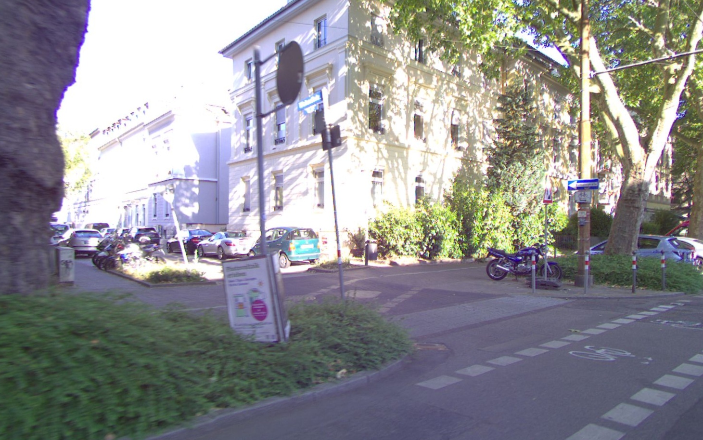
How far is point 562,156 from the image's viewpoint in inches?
1515

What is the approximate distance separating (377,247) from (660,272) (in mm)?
9930

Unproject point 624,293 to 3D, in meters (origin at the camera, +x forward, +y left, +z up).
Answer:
(11.93, -6.56, -1.70)

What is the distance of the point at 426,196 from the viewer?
23.1 metres

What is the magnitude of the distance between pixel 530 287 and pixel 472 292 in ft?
6.15

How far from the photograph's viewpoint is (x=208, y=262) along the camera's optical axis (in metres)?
20.8

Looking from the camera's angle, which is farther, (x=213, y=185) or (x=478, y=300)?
(x=213, y=185)

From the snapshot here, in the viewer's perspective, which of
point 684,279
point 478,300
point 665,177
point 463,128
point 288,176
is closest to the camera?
point 478,300

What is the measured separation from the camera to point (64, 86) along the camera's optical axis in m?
4.28

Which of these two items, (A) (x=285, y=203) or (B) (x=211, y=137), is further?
(B) (x=211, y=137)

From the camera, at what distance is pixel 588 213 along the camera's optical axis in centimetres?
3484

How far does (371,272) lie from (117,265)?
8.62 meters

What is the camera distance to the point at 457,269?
17.5 metres

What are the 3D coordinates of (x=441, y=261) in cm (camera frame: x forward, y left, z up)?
(2059, -383, -169)

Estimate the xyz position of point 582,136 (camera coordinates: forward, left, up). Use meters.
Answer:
(40.86, -19.02, 6.64)

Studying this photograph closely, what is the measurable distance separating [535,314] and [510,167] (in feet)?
58.4

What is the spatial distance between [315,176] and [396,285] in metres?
11.8

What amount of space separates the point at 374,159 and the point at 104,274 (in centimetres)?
1297

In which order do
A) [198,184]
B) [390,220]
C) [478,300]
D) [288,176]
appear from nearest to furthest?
[478,300] < [390,220] < [288,176] < [198,184]

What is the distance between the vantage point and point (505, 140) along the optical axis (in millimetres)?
26009

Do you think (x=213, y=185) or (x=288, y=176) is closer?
(x=288, y=176)

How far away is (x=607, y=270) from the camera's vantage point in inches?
564

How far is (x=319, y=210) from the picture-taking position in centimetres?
2315
